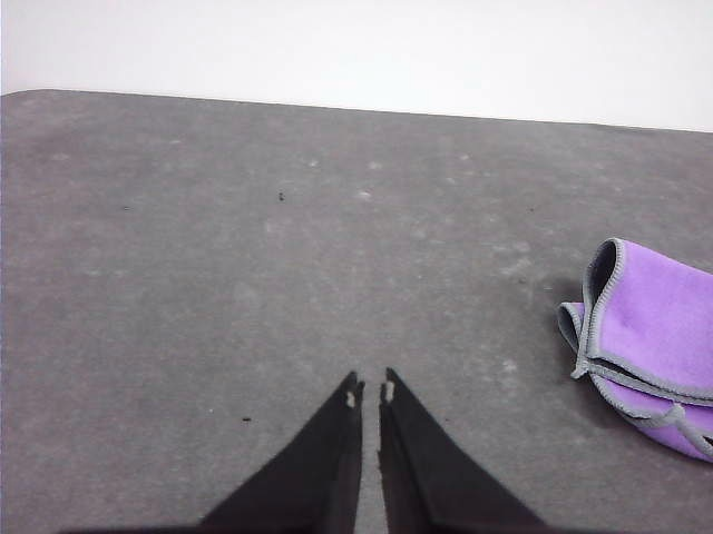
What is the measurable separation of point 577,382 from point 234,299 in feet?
0.71

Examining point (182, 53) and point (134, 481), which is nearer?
point (134, 481)

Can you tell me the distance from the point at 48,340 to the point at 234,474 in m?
0.14

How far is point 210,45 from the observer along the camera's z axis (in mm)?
644

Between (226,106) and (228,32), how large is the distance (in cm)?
8.8

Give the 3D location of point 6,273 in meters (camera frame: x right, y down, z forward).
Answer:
(-0.236, 0.005, 0.329)

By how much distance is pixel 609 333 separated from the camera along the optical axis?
0.30 metres

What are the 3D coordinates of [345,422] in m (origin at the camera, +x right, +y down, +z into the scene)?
(-0.005, 0.031, 0.100)

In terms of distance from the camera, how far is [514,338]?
32.4 centimetres

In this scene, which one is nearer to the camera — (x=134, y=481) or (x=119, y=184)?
(x=134, y=481)

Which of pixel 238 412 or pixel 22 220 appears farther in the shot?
pixel 22 220

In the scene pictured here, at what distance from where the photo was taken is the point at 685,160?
657 millimetres

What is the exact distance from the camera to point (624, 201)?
0.53 metres

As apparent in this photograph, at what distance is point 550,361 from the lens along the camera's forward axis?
0.31 meters

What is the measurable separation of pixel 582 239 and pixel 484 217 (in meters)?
0.09

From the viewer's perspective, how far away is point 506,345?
318mm

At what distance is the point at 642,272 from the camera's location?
0.32m

